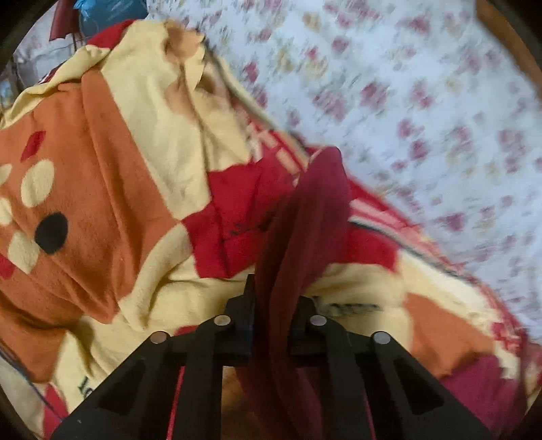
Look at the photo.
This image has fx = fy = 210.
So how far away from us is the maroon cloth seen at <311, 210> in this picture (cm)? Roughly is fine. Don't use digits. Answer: Twelve centimetres
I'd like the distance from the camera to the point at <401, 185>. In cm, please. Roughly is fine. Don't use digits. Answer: Nineteen centimetres
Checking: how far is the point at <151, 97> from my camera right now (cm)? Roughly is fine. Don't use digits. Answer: Thirteen centimetres
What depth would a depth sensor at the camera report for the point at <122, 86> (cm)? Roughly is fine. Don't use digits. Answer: Eleven centimetres
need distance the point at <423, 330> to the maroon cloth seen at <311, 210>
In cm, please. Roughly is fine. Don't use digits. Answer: Fifteen centimetres
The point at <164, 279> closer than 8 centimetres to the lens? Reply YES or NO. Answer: NO
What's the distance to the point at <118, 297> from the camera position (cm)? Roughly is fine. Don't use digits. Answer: Eleven centimetres
